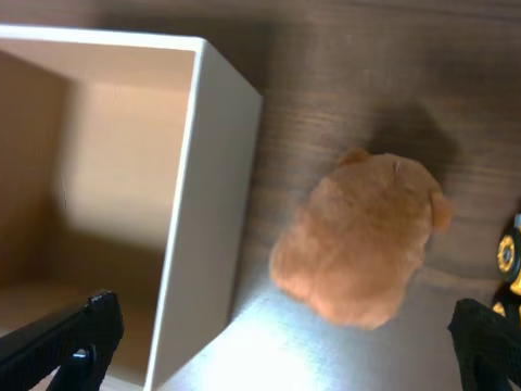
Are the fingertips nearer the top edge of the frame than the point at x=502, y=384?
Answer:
yes
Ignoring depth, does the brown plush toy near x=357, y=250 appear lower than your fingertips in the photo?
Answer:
no
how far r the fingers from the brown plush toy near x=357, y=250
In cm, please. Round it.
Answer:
8 cm
